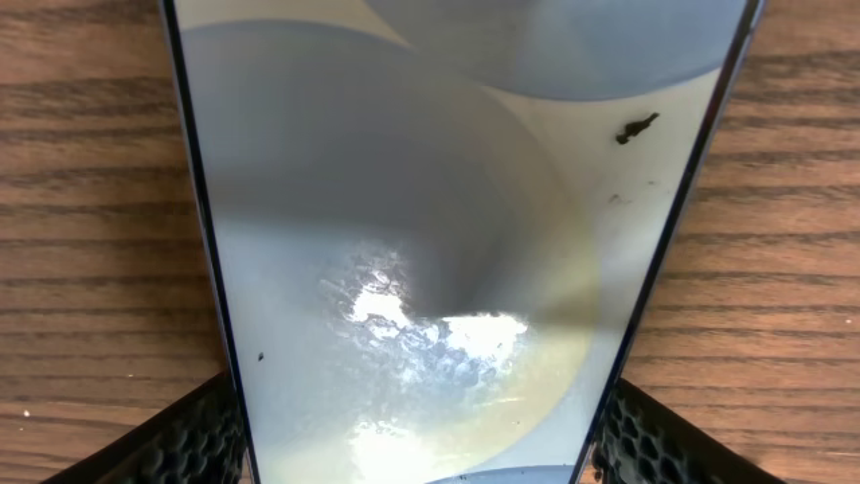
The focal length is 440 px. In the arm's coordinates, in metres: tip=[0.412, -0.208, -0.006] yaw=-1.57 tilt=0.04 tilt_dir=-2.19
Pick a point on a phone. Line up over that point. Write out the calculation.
Phone: at (449, 145)
Spot straight below the gripper: (426, 397)
Offset right in the picture ≈ 0.003 m
Offset up in the picture ≈ 0.056 m
Picture right, in the arm's axes = (cos(yaw), sin(yaw)) = (cos(-1.57), sin(-1.57)) = (0.001, -1.000)
Picture up, in the arm's axes = (-sin(yaw), cos(yaw)) = (1.000, 0.001)
Move = offset right × picture right + offset up × picture up = 0.003 × (0.001, -1.000) + 0.056 × (1.000, 0.001) = (0.056, -0.003) m
New position = tip + move = (0.412, -0.208) + (0.056, -0.003) = (0.468, -0.211) m
Length of the move = √(0.056² + (-0.003)²) = 0.056 m
Lined up before moving (within 0.02 m)? 0.056 ≥ 0.02, so no
